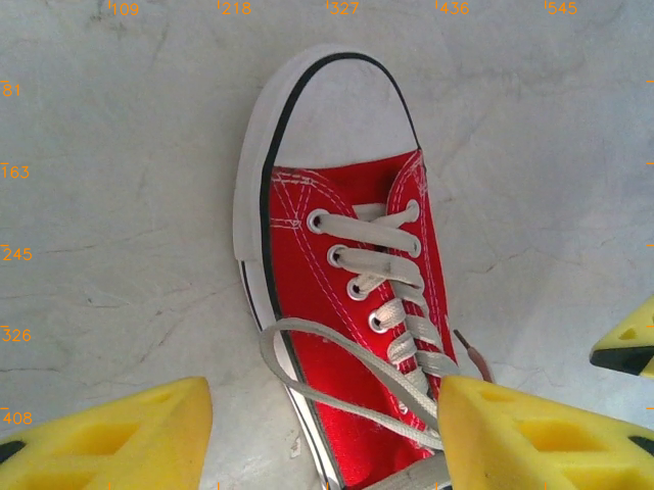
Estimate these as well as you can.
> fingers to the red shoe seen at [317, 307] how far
0.07 meters, roughly.
